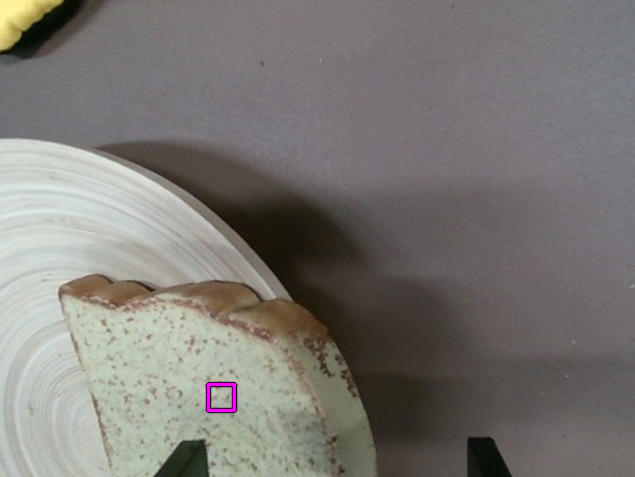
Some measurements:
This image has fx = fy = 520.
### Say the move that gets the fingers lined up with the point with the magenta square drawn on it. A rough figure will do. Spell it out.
Left four centimetres, up two centimetres.

